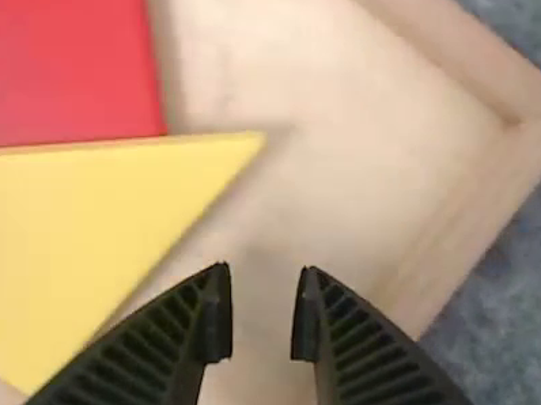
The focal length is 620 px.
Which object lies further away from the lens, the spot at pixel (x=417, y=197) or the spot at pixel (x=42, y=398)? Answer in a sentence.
The spot at pixel (x=417, y=197) is more distant.
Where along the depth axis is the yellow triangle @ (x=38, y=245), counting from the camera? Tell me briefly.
Somewhere near 5.0 inches.
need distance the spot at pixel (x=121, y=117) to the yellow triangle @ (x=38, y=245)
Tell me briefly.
Around 1.2 inches.
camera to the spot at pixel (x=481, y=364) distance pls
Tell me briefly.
Roughly 5.5 inches.
